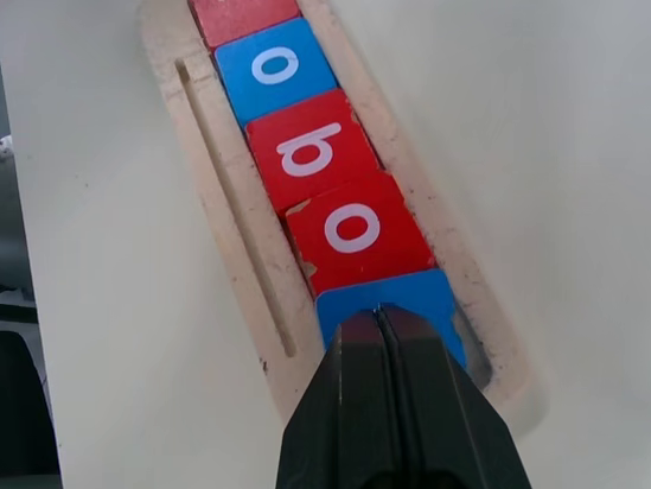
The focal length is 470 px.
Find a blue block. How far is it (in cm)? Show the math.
Pixel: (282, 54)
Endpoints: (225, 90), (319, 48)
Apparent span = sqrt((319 - 225)^2 + (90 - 48)^2) = 103 px
True span: about 3.1 cm
Distance = focal length * true span / apparent span = 470 * 3.1 / 103 = 14.1 cm
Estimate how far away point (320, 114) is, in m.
0.135
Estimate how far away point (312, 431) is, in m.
0.063
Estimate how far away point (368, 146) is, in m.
0.130
